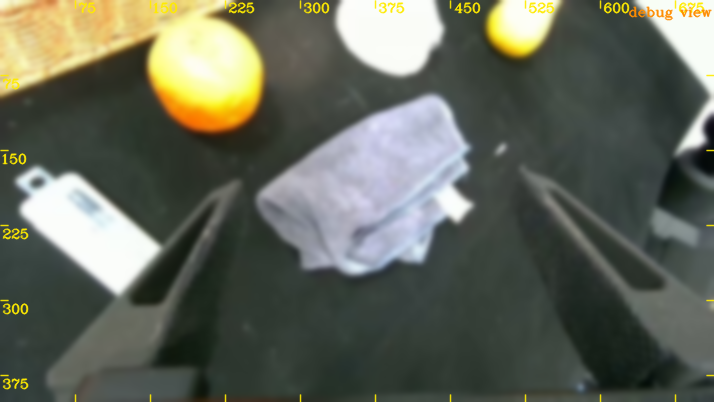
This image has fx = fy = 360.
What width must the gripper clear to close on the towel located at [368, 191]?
Around 11.9 centimetres.
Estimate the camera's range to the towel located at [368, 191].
Around 27.8 centimetres.
